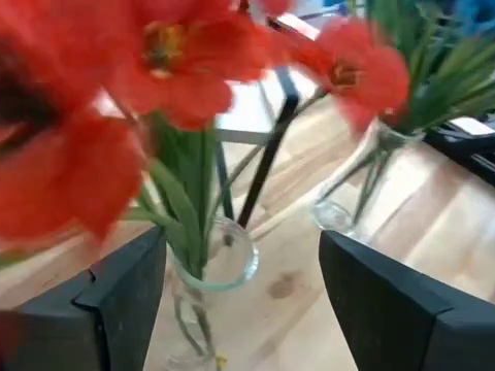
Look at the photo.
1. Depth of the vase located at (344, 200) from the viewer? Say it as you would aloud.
forty-three centimetres
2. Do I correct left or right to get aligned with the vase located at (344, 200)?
right
